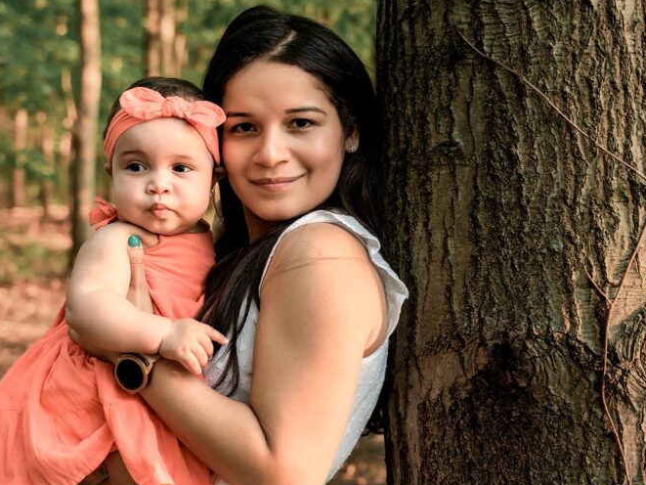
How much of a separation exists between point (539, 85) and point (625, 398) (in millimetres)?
631

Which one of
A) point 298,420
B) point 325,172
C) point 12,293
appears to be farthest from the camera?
point 12,293

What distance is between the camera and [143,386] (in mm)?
1552

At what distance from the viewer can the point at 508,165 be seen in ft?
4.91

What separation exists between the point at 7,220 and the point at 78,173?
9029mm

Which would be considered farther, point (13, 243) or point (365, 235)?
point (13, 243)

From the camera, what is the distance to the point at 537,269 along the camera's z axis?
4.81ft

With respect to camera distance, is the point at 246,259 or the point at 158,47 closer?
the point at 246,259

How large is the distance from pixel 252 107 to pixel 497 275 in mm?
657

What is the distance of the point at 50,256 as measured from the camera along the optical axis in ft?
46.5

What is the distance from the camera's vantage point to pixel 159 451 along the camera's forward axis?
158 cm

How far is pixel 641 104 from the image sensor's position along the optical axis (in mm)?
1463

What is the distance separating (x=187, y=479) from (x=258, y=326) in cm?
38

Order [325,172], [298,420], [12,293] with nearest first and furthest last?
[298,420]
[325,172]
[12,293]

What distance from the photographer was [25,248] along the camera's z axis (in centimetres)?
1300

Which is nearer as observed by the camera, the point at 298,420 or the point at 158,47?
the point at 298,420

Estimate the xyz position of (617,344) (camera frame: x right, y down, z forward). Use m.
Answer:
(0.56, 0.20, 1.43)

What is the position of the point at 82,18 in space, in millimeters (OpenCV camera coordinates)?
(-2830, -2641, 8653)

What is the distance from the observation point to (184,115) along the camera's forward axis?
1.70m

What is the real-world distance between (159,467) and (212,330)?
0.99 ft

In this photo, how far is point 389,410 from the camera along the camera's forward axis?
1.73 m

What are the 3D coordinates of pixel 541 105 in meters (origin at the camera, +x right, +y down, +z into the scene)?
(0.44, -0.27, 1.47)

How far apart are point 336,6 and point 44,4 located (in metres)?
6.83
